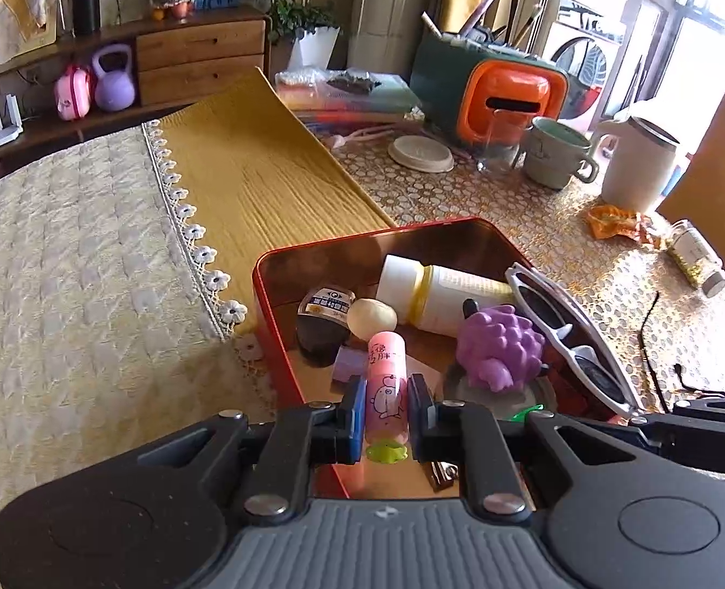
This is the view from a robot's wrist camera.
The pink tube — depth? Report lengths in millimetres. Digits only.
134
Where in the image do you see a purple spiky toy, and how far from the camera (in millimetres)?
498,347, 202 mm
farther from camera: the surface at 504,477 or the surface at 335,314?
surface at 335,314
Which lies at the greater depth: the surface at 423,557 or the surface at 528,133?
surface at 528,133
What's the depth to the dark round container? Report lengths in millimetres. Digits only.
260
